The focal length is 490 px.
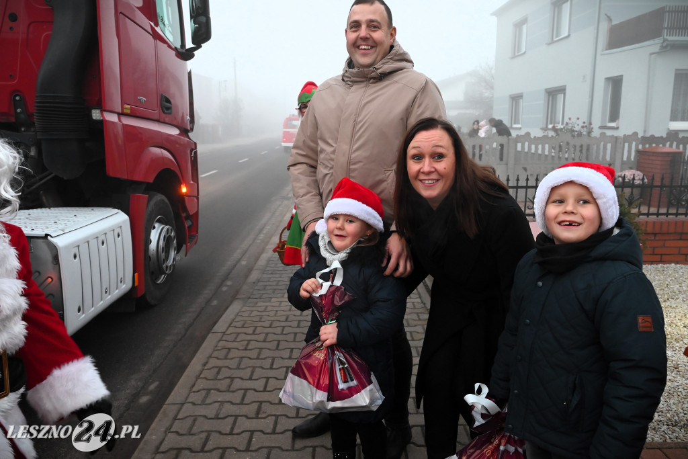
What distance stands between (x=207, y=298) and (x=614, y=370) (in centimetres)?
443

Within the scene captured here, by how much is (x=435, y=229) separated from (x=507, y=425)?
30.2 inches

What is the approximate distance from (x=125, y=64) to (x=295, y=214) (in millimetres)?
2100

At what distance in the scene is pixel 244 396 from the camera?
315 cm

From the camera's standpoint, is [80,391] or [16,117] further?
[16,117]

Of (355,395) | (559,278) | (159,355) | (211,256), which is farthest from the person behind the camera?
(211,256)

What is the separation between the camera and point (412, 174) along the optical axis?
2.01 meters

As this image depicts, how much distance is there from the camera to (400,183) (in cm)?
210

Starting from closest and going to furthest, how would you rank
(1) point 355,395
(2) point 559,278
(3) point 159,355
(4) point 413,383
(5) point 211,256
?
(2) point 559,278
(1) point 355,395
(4) point 413,383
(3) point 159,355
(5) point 211,256

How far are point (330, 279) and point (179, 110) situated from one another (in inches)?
146

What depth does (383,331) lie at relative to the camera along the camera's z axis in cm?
206

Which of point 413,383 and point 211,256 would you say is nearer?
point 413,383

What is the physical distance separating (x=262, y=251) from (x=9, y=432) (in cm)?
568

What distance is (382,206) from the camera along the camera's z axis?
94.8 inches

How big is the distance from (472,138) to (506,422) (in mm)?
9347

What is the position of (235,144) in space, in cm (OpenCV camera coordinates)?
(-930, -726, 4222)

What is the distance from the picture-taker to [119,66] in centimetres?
380

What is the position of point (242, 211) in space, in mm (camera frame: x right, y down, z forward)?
(-2198, -392, 10633)

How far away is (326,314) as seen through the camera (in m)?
2.09

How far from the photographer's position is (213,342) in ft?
13.1

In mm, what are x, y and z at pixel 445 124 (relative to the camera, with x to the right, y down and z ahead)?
(405, -420, 1972)

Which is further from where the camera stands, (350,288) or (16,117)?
(16,117)

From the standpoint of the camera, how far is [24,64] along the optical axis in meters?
3.79
